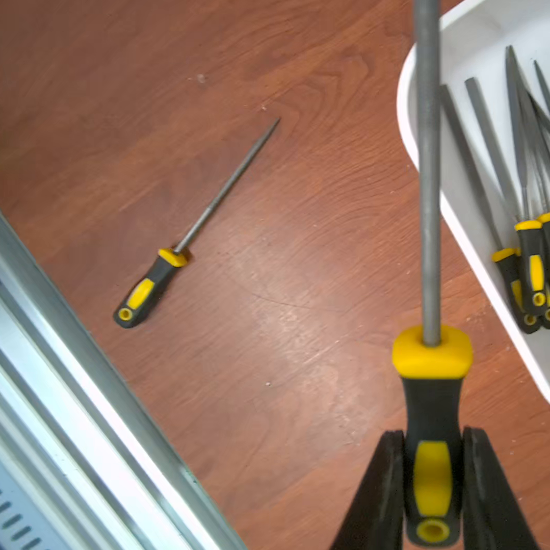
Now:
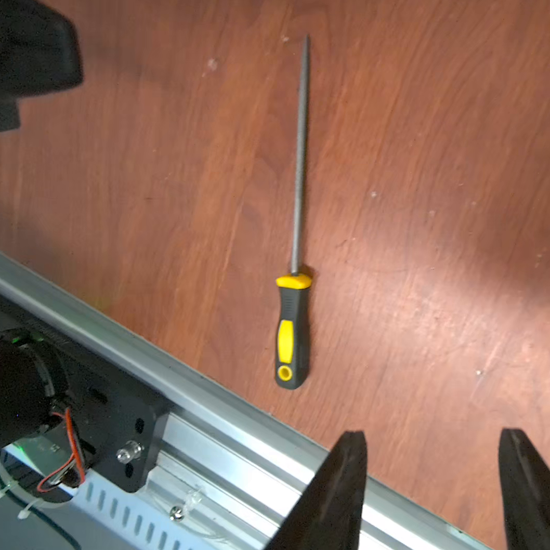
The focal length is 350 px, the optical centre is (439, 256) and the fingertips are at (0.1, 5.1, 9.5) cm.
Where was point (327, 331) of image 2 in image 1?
[176, 301]
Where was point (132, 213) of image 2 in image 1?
[58, 118]
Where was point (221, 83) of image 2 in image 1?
[200, 94]
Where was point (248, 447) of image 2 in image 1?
[48, 343]
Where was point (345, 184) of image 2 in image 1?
[249, 220]
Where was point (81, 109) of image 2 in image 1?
[62, 12]
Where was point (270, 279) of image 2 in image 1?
[154, 242]
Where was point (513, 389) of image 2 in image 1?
[283, 404]
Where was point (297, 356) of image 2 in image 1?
[142, 308]
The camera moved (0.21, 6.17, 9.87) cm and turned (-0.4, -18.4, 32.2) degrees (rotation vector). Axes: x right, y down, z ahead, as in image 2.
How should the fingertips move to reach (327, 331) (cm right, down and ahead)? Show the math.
Same point in image 1: (176, 301)
Lens distortion: small
Without the rotation = (176, 301) rotated by (0.4, 18.4, -32.2) degrees = (369, 378)
Disparity in y = 378 − 331 = 47 px
Pixels from centre = 378 − 256 = 122 px
Depth = (focal length × move down − pixels from centre × move ahead) ÷ disparity = (350 × 6.17 − 122 × 9.87) ÷ 47 = (2159.5 − 1204.14) ÷ 47 = 955.36 ÷ 47 = 20.3 cm
Right of the camera ≈ -6.5 cm
Down from the camera ≈ 4.1 cm
From the fingertips = (right, down, depth) − fingertips = (-6.5, 4.1, 20.3) − (0.1, 5.1, 9.5) = (-6.6, -1.0, 10.8) cm
If I closed now, would that point be between the fingertips? no
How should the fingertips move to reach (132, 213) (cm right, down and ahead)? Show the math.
Same point in image 1: (58, 118)
Lens distortion: small
Without the rotation = (58, 118) rotated by (0.4, 18.4, -32.2) degrees = (231, 294)
Disparity in x = 231 − 132 = 99 px
Pixels from centre = 231 − 439 = -208 px
Depth = (focal length × move right − pixels from centre × move ahead) ÷ disparity = (350 × 0.21 − (-208) × 9.87) ÷ 99 = (73.5 − (-2052.96)) ÷ 99 = 2126.46 ÷ 99 = 21.5 cm
Right of the camera ≈ -18.9 cm
Down from the camera ≈ -2.4 cm
From the fingertips = (right, down, depth) − fingertips = (-18.9, -2.4, 21.5) − (0.1, 5.1, 9.5) = (-19.0, -7.5, 12.0) cm
If I closed now, would that point be between the fingertips? no
